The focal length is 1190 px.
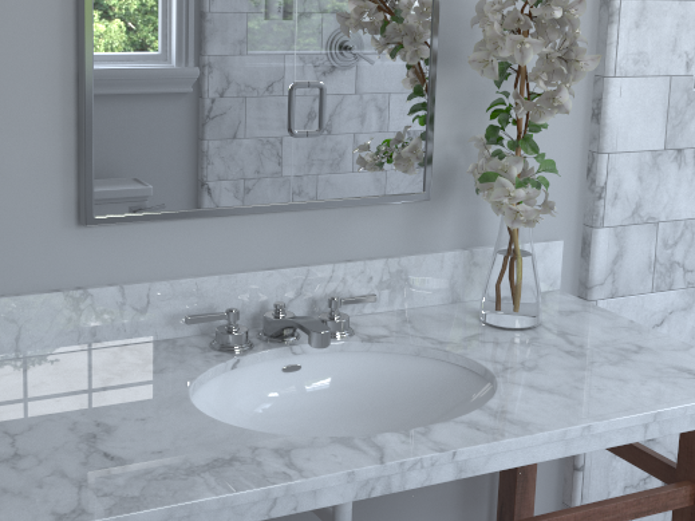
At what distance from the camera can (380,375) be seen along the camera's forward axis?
2.19m

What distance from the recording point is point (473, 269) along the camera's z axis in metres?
2.44

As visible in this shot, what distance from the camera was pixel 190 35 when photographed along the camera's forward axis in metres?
2.03

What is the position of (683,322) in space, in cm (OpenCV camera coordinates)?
(135, 25, 482)

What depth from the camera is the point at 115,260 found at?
2.09 meters

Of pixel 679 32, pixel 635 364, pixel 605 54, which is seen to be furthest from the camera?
pixel 679 32

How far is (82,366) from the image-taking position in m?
2.00

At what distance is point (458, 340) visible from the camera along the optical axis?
221 centimetres

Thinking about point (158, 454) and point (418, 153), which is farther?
point (418, 153)

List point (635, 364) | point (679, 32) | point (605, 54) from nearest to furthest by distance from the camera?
point (635, 364) < point (605, 54) < point (679, 32)

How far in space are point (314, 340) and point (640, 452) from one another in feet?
2.13

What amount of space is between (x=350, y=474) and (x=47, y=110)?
81 cm

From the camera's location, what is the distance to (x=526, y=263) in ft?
7.44

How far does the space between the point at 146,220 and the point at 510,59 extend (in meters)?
0.70

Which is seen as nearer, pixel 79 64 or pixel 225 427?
pixel 225 427

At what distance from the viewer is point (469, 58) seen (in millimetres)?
2116

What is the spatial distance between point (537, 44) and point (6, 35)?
2.88 feet

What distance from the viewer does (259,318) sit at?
2.23 m

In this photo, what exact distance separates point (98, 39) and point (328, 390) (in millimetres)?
749

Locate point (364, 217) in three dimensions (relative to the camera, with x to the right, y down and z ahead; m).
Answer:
(0.03, -0.08, 2.31)

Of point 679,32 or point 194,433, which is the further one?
point 679,32

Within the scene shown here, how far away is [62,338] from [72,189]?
0.85 feet

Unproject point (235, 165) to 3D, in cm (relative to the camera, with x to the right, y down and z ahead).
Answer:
(-20, -17, 212)
